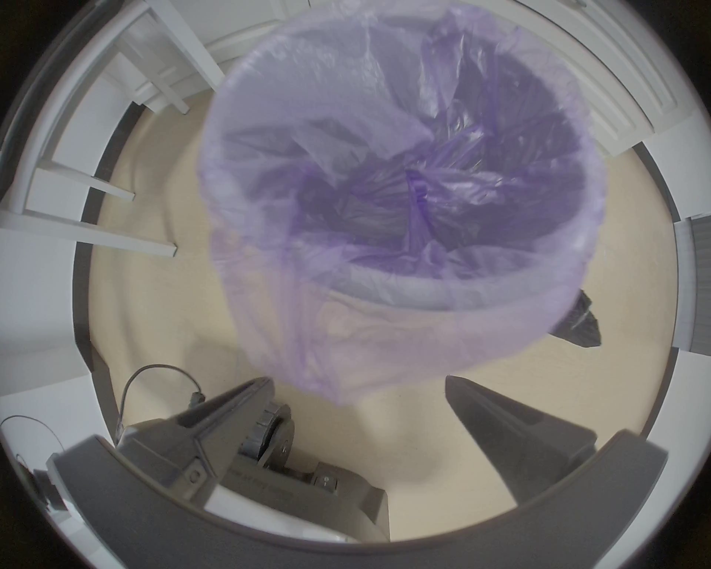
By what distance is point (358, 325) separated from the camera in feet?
0.998

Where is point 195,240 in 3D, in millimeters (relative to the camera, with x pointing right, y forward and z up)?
(-343, 330, 95)

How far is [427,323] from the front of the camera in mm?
297

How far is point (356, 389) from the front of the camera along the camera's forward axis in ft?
0.991

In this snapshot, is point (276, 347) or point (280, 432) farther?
point (276, 347)

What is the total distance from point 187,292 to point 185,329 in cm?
8.3

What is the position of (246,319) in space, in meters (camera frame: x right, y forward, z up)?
(-0.199, 0.319, -0.062)

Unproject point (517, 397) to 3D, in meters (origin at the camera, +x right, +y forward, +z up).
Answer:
(0.324, 0.279, -0.225)

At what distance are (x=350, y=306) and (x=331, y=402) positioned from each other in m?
0.176

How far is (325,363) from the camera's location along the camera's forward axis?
307mm

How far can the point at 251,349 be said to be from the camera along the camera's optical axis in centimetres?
31.7

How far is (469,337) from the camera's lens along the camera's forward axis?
290 millimetres

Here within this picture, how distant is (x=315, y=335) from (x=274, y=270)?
131mm

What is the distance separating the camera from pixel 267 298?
31.6cm

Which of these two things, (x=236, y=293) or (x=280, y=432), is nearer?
(x=280, y=432)

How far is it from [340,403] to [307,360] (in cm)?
9.5

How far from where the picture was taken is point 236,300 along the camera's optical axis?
0.321m

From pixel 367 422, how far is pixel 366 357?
130 mm

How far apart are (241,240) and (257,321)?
152 mm

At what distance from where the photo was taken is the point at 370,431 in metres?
0.300
